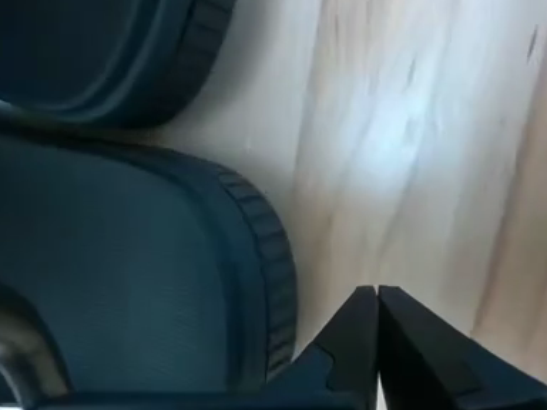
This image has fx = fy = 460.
Input: Measured from the camera, is the point at (402, 370) farther than the point at (463, 44)?
Output: no
Input: Depth of the point at (522, 98) from the viewer? Roughly is fine. Say it as you would aloud.
Output: four inches
Input: Guess how far the point at (175, 321) is from the lens. Roughly is fine. Say it as you would aloud.
Output: four inches
Input: Is the point at (217, 383) more distant from the camera than 2.8 inches?
Output: yes
